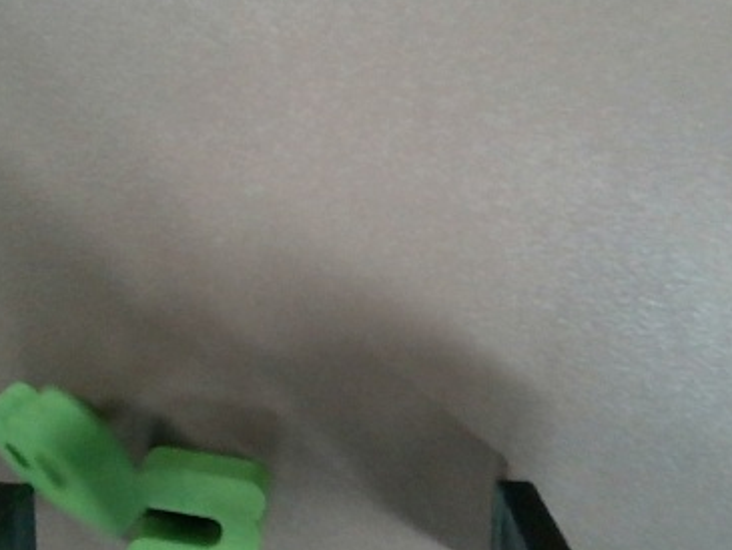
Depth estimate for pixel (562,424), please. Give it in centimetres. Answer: It's 14.9 cm away.
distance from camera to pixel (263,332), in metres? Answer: Its depth is about 0.142 m.
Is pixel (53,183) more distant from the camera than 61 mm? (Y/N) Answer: Y
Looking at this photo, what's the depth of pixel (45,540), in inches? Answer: Around 5.9 in.
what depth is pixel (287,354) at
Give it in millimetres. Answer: I'd say 143 mm.
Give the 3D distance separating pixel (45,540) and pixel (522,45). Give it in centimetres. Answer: The distance is about 12.8 cm.
